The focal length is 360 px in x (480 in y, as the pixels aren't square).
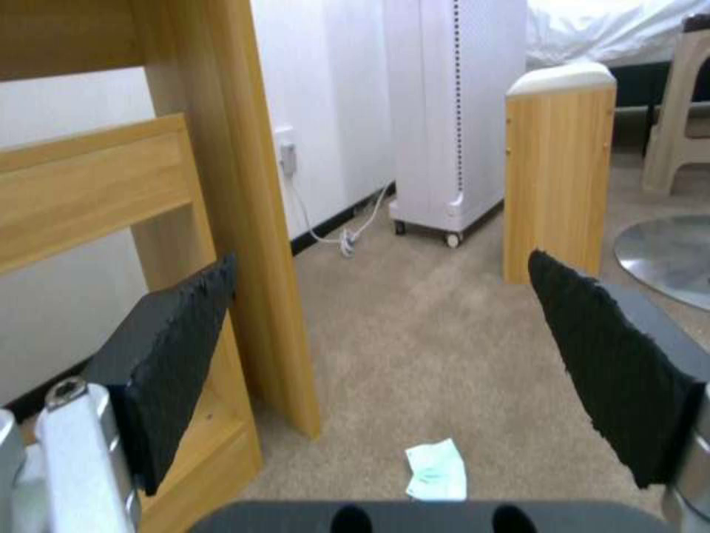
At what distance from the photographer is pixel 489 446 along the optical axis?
660mm

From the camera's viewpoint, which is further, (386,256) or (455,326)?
(386,256)

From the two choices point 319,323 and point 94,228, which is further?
point 319,323

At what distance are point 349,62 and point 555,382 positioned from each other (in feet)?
4.328

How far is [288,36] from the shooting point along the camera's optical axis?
1388 mm

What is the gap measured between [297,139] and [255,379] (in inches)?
35.17

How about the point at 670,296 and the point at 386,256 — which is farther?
the point at 386,256

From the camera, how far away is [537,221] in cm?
97.9

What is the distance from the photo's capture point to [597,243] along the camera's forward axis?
36.34 inches

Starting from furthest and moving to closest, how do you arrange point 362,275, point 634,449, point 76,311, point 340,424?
point 362,275 → point 76,311 → point 340,424 → point 634,449

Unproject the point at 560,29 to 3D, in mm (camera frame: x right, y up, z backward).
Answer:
(1132, 980, -1969)

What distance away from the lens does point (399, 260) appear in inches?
51.79

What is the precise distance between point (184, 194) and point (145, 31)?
357 millimetres

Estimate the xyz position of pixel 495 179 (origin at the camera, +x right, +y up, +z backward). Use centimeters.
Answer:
(55.0, 25.4, -140.6)

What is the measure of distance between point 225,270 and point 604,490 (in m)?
0.681

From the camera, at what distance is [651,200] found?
1.378 meters

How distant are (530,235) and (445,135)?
1.236ft

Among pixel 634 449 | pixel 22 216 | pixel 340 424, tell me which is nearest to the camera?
pixel 634 449

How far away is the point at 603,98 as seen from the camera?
2.714 ft

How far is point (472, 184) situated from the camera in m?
1.289

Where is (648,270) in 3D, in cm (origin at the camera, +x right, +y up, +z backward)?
(80.8, -1.0, -98.0)

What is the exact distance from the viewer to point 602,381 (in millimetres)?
90

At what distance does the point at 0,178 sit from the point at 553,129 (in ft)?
3.393
